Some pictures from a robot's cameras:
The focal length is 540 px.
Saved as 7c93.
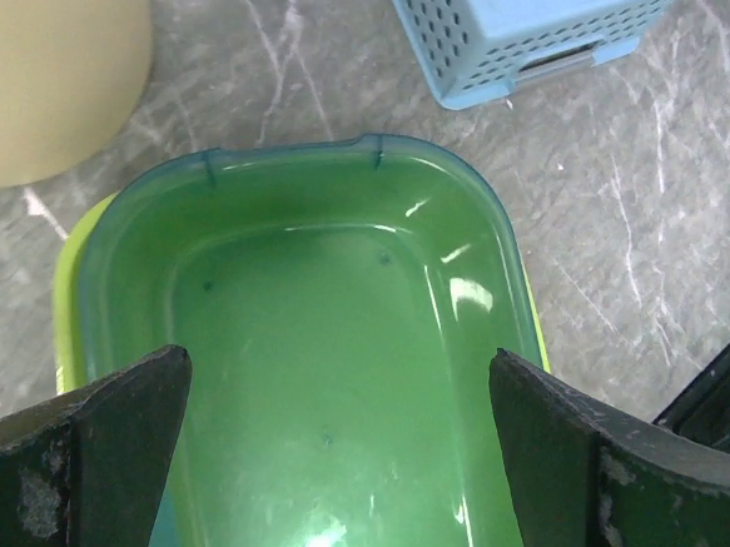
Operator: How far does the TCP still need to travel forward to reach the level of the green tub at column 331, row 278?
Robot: Roughly 0.18 metres.
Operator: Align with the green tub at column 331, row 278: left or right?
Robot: Left, no doubt.
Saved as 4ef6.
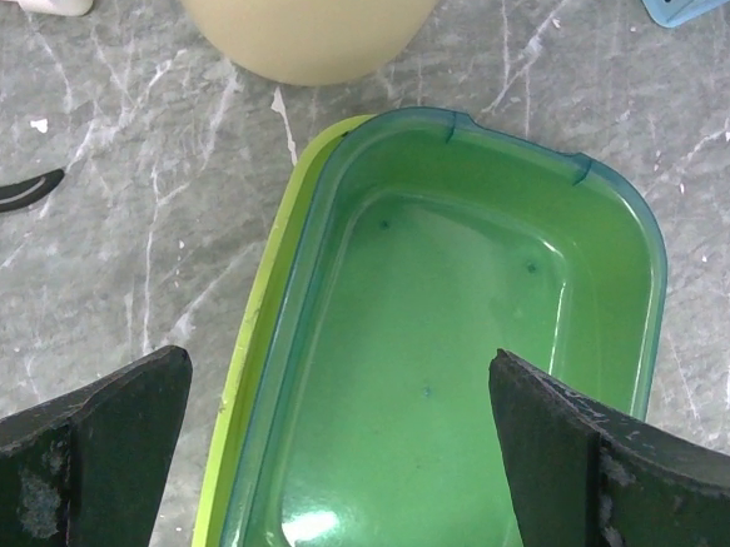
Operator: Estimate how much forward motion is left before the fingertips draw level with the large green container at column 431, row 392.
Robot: 0.13 metres.
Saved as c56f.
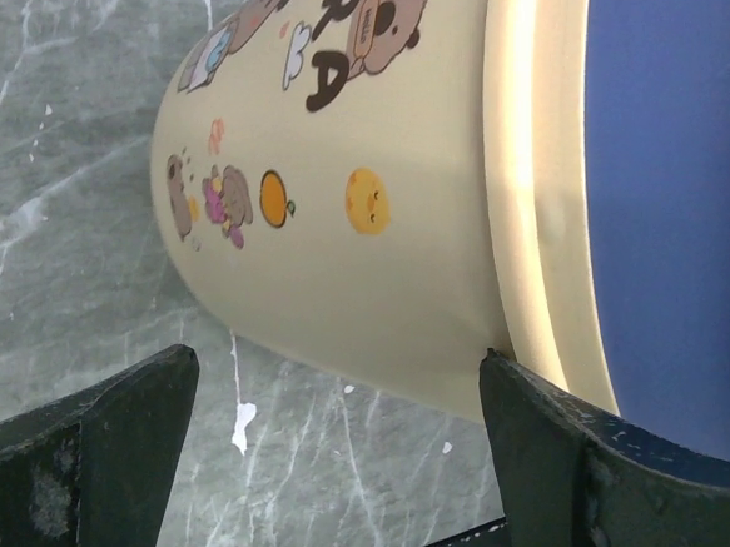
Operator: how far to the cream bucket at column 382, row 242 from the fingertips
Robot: About 0.03 metres.
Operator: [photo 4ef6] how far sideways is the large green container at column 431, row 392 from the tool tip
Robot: That's 0.06 metres right.
